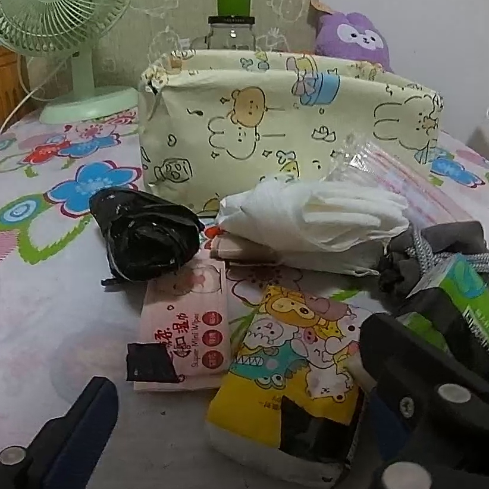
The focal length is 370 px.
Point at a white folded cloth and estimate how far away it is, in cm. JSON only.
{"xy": [314, 219], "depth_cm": 13.8}
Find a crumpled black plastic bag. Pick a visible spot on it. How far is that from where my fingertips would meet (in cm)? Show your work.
Where the fingertips would meet: pixel (239, 378), depth ≈ 13.1 cm
Crumpled black plastic bag: pixel (144, 240), depth ≈ 13.9 cm
Forward = object depth - fingertip depth = 13.9 - 13.1 = 0.8 cm
Right of the fingertips ≈ -3.7 cm
Down from the fingertips ≈ -5.1 cm
Distance = √(forward² + right² + down²) = √(0.8² + (-3.7)² + (-5.1)²) = 6.4 cm
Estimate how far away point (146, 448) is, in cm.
12.2
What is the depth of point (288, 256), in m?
0.19
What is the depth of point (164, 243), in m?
0.14
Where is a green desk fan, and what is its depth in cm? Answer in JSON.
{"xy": [58, 11], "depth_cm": 31.8}
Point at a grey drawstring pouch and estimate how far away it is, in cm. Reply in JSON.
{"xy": [433, 254], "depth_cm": 15.3}
